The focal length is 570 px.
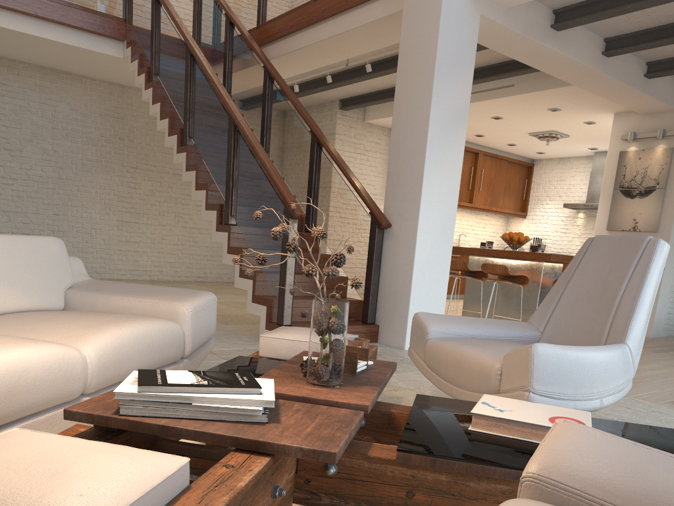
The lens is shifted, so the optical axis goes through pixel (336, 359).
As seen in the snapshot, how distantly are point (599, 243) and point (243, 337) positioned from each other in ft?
9.57

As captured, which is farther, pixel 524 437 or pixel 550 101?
pixel 550 101

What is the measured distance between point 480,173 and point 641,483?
10.5 metres

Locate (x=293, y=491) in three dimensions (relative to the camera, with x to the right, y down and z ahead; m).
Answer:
(-0.12, 0.36, 1.57)

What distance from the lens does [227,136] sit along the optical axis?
17.1 ft

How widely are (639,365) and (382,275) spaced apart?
2.45 meters

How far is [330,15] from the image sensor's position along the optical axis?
5721 mm

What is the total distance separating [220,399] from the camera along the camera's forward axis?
4.70 ft

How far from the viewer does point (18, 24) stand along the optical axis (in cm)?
642

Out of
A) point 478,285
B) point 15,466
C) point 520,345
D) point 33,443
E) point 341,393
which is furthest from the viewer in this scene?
point 478,285

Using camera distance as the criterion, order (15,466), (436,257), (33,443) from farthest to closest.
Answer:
(436,257), (33,443), (15,466)

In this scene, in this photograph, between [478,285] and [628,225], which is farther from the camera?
[628,225]

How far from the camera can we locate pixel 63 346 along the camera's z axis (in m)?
2.04

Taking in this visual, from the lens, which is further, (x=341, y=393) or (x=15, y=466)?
(x=341, y=393)

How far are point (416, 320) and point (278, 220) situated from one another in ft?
6.68

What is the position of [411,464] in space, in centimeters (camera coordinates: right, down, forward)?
(19, 26, 146)

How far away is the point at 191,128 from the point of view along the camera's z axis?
5783 millimetres

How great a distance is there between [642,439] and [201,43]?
7723 millimetres

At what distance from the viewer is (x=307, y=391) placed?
5.86ft

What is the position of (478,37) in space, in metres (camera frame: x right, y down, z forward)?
(1.26, -2.88, 5.14)

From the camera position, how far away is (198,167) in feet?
18.4

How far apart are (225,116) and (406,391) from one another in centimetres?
328

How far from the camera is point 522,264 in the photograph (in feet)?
20.8
